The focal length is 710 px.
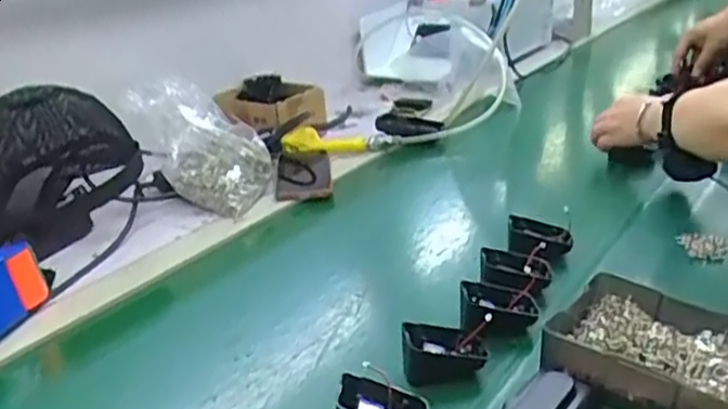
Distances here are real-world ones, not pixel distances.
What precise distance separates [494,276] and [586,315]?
101 millimetres

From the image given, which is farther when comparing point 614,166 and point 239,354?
point 614,166

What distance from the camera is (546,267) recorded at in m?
0.714

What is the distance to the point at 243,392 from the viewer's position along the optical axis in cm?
58.3

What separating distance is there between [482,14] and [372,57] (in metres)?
0.296

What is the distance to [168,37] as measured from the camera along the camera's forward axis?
68.55 inches

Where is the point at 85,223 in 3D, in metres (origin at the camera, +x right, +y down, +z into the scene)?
(-0.363, 0.025, 0.931)

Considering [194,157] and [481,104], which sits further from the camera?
[481,104]

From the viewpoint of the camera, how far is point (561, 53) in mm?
1789

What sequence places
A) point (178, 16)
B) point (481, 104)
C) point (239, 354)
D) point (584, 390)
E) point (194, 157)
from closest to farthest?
1. point (584, 390)
2. point (239, 354)
3. point (194, 157)
4. point (481, 104)
5. point (178, 16)

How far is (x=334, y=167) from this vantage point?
1.126m

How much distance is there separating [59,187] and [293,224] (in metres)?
0.320

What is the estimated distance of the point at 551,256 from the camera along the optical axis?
73.5 cm

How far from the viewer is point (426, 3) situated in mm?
1615

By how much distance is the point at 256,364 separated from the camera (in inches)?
24.30

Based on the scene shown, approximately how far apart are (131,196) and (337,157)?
0.315 meters

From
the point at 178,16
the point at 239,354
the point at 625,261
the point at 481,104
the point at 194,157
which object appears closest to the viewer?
the point at 239,354

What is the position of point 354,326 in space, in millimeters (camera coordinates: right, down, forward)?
(-9, 113, 663)

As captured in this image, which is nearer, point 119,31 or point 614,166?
point 614,166

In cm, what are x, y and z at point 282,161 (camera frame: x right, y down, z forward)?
(-13.3, -7.0, 116.1)

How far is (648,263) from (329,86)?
3.058ft

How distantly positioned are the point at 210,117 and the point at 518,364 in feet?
1.978

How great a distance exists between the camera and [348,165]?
3.665 feet
